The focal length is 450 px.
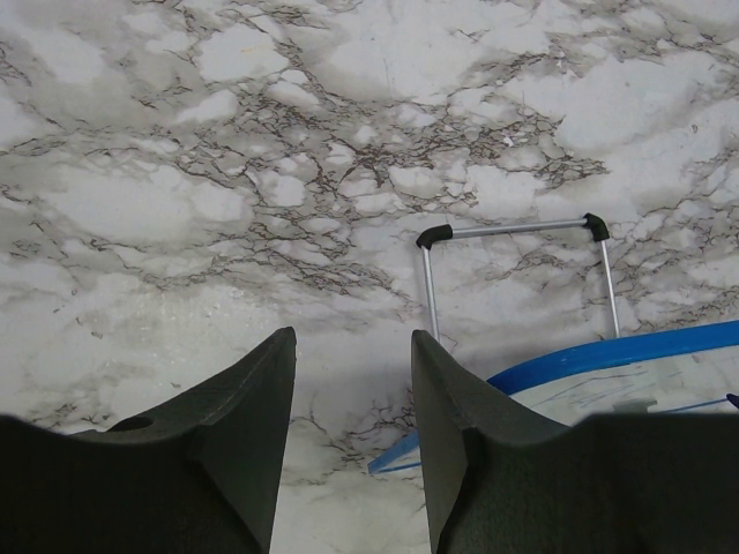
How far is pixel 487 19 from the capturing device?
1.149ft

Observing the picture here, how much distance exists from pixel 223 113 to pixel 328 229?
10.1 cm

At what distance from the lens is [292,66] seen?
1.011ft

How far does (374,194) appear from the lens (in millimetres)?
312

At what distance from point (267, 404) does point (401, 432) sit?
204mm

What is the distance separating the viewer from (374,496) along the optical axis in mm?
290

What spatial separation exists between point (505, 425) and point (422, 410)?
0.047m

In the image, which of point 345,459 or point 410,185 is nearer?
point 345,459

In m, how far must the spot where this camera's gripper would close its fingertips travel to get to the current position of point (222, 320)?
0.156

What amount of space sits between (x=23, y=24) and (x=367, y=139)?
0.219m

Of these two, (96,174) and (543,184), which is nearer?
(96,174)

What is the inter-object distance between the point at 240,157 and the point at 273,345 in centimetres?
20.1

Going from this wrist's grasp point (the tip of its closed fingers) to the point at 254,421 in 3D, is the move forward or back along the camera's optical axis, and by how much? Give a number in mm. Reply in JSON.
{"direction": "back", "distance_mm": 51}

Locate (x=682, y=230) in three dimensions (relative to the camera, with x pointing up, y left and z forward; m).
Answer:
(0.044, -0.258, 0.373)

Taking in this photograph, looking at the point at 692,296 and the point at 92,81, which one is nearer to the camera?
the point at 92,81

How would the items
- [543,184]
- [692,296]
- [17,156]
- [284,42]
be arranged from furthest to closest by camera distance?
1. [692,296]
2. [543,184]
3. [284,42]
4. [17,156]

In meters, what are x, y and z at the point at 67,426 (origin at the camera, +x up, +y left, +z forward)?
(-0.081, 0.173, 0.253)

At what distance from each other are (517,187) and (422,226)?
84 mm

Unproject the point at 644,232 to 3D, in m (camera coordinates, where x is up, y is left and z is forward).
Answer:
(0.041, -0.220, 0.364)

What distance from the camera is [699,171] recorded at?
15.14 inches

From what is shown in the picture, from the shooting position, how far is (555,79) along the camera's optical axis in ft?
1.179

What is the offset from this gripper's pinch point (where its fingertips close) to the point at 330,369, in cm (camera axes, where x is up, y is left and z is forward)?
(-3.7, 2.1, 14.2)

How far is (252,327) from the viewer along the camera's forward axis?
0.283 m

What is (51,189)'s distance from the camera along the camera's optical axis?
0.264m

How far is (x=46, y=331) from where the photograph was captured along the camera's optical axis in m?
0.256

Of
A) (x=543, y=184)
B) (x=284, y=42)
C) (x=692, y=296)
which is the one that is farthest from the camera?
(x=692, y=296)

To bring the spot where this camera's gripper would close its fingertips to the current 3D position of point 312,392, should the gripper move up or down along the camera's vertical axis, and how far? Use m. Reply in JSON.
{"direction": "down", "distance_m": 0.051}
